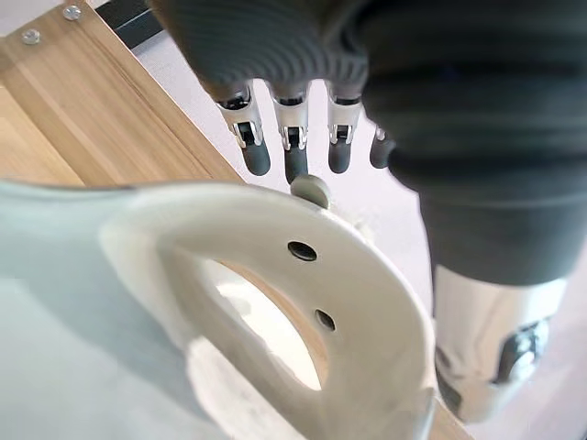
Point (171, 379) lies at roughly 85 millimetres from the camera.
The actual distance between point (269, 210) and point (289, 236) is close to 11 millimetres.
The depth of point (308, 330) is 100 millimetres.
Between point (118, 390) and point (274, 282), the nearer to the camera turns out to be point (118, 390).
